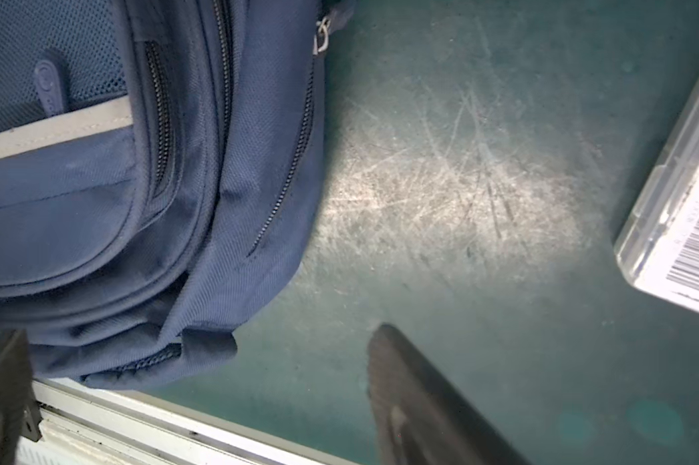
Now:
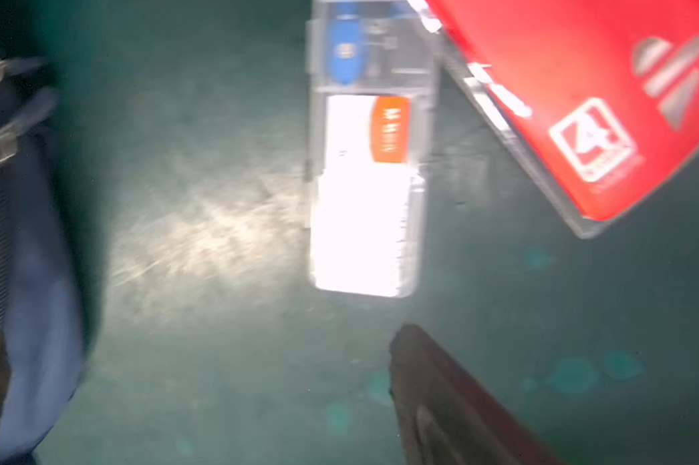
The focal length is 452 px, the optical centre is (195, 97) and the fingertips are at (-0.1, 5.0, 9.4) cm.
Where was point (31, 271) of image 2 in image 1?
[306, 169]
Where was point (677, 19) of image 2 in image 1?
out of view
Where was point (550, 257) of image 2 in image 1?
out of view
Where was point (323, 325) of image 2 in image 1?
[594, 328]
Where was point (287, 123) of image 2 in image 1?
[642, 89]
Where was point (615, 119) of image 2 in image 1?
out of view
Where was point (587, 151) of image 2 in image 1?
out of view
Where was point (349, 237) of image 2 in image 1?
out of view
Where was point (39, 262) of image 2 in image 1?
[313, 163]
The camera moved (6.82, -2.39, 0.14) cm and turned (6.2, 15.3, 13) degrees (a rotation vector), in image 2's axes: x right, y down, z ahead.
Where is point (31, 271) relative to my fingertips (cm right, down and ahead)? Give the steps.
Same point in image 1: (306, 169)
Lens distortion: small
Without the rotation = (306, 169) rotated by (-6.2, -15.3, -13) degrees = (204, 204)
Parallax in x = 204 - 31 = 173 px
Pixels from centre = 204 - 195 = 9 px
Depth = (focal length * move right - pixels from centre * move ahead) / parallax = (452 * 6.82 - 9 * 0.14) / 173 = (3082.64 - 1.26) / 173 = 3081.38 / 173 = 17.8 cm
Right of the camera: about -6.5 cm
Down from the camera: about 6.5 cm
From the fingertips = (right, down, depth) - fingertips = (-6.5, 6.5, 17.8) - (-0.1, 5.0, 9.4) = (-6.4, 1.5, 8.4) cm
Would closing now pinch that exact spot? no
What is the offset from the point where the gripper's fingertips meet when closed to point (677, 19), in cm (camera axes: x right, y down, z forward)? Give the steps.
Same point in image 1: out of view, so can't triangulate
Depth: about 13.6 cm
Right of the camera: about 14.6 cm
Down from the camera: about -2.2 cm
From the fingertips = (right, down, depth) - fingertips = (14.6, -2.2, 13.6) - (-0.1, 5.0, 9.4) = (14.7, -7.2, 4.2) cm
Would closing now pinch that exact spot? no
